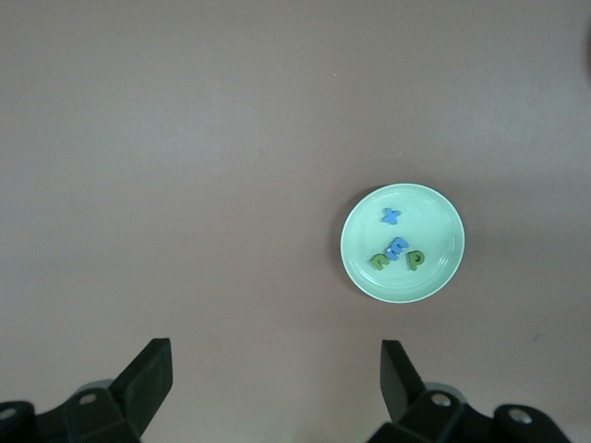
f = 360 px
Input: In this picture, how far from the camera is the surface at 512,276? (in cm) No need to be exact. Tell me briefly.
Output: 61 centimeters.
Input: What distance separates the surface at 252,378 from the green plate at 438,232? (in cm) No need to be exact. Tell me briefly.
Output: Just about 43 centimeters.
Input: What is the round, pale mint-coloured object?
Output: It looks like a shallow plate or dish.
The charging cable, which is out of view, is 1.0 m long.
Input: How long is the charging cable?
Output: The charging cable is 1.0 m long.
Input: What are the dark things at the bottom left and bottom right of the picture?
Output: The gripper's black fingers
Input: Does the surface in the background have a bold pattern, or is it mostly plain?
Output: It is mostly plain and greyish, with a soft sheen and a few tiny specks.
